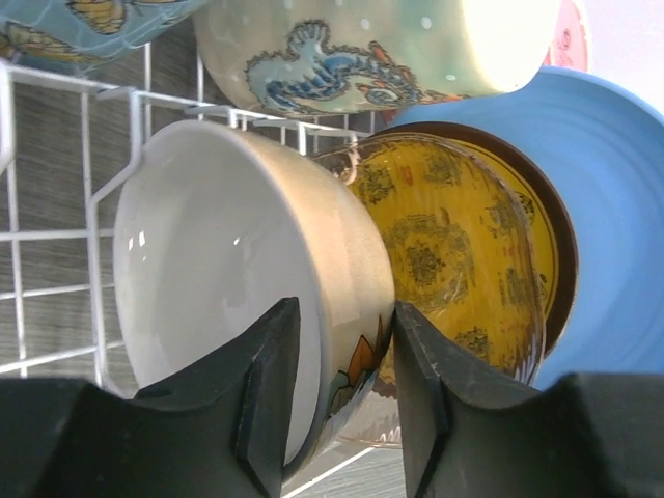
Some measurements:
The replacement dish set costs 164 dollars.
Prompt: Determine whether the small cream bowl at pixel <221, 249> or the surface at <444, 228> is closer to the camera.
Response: The small cream bowl at pixel <221, 249>.

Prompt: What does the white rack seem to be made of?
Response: It seems to be made of coated metal wire.

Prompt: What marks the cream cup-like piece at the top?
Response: It has a blue, dragon-like design with some orange-brown details.

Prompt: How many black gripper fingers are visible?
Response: There are two black gripper fingers.

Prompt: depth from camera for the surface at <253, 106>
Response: 224 millimeters.

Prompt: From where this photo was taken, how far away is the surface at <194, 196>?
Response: 157 millimeters.

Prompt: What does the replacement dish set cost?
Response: 164 dollars

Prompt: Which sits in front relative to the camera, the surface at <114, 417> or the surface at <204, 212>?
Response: The surface at <114, 417>.

